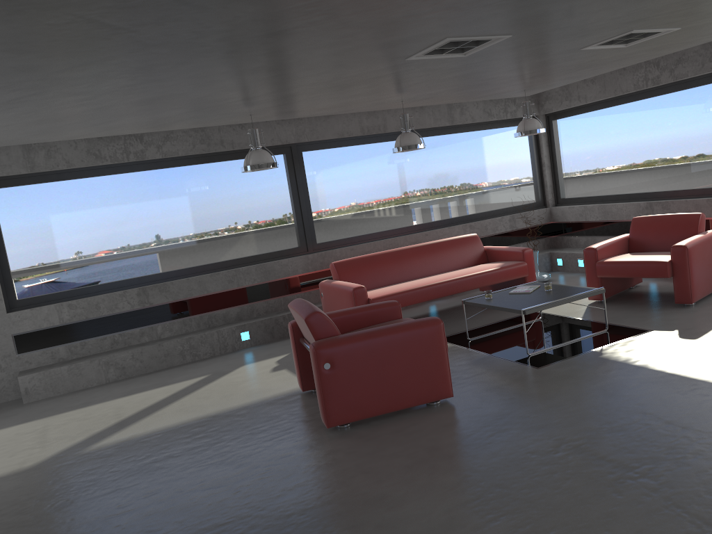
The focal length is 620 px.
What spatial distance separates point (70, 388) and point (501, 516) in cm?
540

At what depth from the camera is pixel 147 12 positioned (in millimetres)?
2740

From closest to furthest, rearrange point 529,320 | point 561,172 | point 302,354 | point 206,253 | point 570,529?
point 570,529, point 302,354, point 529,320, point 206,253, point 561,172

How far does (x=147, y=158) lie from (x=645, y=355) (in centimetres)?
577

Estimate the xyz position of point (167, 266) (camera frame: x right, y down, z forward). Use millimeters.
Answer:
(-2343, -4, 7682)

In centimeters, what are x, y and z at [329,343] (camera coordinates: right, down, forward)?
(-19, 55, 449)

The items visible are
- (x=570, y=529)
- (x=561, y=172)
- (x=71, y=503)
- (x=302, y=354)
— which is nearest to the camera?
(x=570, y=529)

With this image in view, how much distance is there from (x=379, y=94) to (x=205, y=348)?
3.64 metres

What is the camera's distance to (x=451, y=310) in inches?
316

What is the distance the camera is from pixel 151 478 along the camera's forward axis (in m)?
4.22

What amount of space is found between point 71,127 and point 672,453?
17.1ft

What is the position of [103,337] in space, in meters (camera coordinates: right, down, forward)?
(-2.97, 0.83, 7.27)

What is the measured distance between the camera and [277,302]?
26.8 ft

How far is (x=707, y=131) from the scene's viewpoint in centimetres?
765

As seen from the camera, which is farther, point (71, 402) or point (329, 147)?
point (329, 147)

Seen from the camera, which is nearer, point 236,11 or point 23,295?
point 236,11

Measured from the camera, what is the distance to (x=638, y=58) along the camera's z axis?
21.5 feet

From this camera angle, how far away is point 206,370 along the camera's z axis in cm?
689

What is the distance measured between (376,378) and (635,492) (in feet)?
6.37

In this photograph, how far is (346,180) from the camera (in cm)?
867

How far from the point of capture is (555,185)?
10.1m

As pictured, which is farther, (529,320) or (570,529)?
(529,320)

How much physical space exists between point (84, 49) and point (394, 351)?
281 cm
